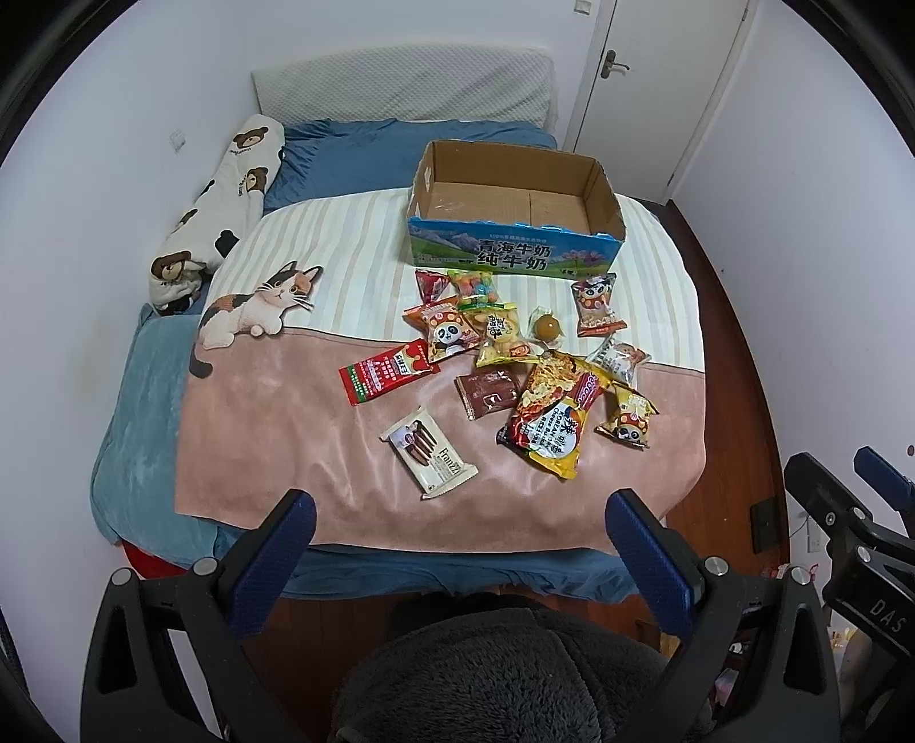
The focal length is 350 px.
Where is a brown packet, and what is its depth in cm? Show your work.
Location: (489, 392)
Edges: (461, 399), (518, 380)
Apparent span = sqrt((518 - 461)**2 + (399 - 380)**2) = 60 px
True span ~ 9.1 cm
Depth = focal length * true span / apparent span = 350 * 9.1 / 60 = 53.1 cm
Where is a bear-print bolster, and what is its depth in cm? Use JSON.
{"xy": [223, 200], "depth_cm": 95.3}
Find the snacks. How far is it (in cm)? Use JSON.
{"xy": [504, 355], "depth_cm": 52.1}
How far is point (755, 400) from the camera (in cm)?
157.1
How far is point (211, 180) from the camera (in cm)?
98.1
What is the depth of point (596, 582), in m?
0.74
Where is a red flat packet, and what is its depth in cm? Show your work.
Location: (386, 372)
Edges: (345, 388), (428, 357)
Apparent span = sqrt((428 - 345)**2 + (388 - 357)**2) = 89 px
True span ~ 13.4 cm
Depth = focal length * true span / apparent span = 350 * 13.4 / 89 = 52.7 cm
